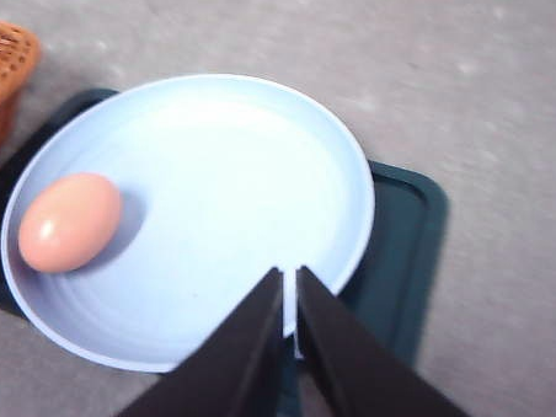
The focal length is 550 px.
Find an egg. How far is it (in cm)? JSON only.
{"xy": [69, 220], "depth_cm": 28.0}
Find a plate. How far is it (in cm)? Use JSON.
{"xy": [190, 213], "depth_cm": 32.5}
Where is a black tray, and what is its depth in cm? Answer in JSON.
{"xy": [406, 225], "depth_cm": 32.4}
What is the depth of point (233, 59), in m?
0.435
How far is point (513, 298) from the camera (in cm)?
29.7
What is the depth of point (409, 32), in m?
0.458
